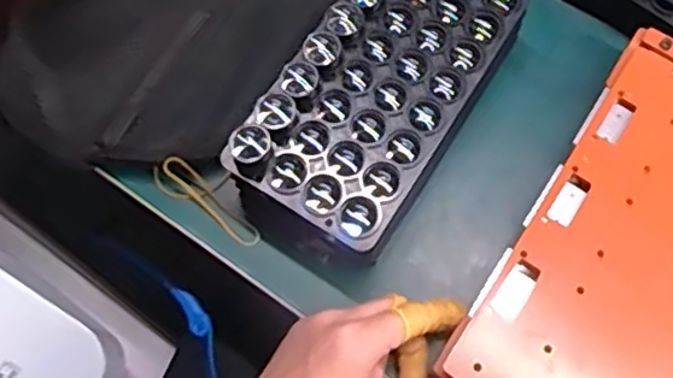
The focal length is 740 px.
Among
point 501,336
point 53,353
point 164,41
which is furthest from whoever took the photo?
point 53,353

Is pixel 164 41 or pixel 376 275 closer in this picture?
pixel 376 275

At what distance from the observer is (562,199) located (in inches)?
16.61

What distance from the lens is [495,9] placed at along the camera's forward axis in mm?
444

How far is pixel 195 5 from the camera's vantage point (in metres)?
0.50

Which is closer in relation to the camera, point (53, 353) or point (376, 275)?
point (376, 275)

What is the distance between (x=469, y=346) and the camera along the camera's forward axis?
0.39 metres

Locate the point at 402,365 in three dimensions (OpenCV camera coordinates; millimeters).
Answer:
(37, 96, 425)

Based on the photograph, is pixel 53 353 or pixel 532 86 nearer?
pixel 532 86

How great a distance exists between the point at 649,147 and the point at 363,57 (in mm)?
176

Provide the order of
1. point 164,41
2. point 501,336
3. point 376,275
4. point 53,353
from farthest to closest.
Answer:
point 53,353 → point 164,41 → point 376,275 → point 501,336

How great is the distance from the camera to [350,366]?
38.2cm

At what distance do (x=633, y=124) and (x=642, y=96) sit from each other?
0.02 metres

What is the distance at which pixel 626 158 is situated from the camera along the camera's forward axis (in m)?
0.42

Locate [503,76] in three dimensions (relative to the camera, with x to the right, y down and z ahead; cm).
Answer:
(11.4, -7.7, 49.0)

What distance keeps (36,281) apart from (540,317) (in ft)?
1.32

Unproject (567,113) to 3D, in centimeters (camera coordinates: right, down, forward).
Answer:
(15.5, -5.1, 48.4)

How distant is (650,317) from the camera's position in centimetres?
38.6

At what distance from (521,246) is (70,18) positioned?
12.57 inches

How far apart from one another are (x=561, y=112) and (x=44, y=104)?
1.092 feet

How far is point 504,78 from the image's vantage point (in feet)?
1.61

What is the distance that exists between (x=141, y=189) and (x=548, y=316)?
260 mm

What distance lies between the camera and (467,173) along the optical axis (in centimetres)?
47.4
